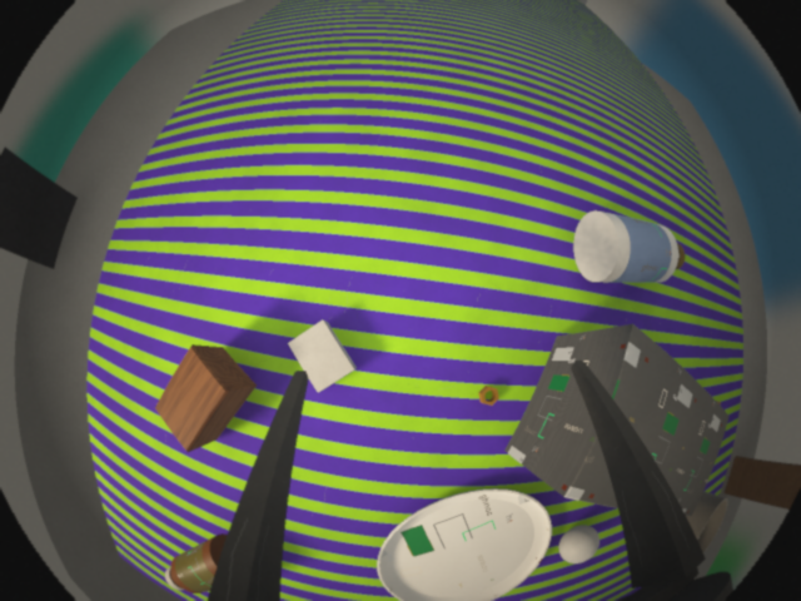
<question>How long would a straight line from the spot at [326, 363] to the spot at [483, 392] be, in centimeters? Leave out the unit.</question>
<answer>11.1</answer>
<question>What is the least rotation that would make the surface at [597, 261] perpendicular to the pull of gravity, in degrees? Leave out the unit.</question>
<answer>90</answer>
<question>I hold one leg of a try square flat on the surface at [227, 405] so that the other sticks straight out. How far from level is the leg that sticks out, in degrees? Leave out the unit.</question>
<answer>1</answer>
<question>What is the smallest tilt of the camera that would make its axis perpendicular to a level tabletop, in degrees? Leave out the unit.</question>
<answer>11</answer>
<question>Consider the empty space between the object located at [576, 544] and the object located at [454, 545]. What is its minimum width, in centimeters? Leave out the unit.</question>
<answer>1.3</answer>
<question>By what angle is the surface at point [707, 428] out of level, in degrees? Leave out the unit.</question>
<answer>0</answer>
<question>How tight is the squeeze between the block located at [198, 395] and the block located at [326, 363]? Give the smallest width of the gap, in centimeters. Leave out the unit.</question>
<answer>4.4</answer>
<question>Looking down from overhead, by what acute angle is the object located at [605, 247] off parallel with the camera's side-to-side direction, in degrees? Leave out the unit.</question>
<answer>2</answer>
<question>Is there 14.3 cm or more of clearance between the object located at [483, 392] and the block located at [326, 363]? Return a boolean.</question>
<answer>false</answer>
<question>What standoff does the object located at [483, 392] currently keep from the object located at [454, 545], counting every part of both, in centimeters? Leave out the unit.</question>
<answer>6.7</answer>
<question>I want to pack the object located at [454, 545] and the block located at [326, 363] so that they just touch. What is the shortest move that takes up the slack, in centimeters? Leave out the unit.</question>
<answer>11.5</answer>
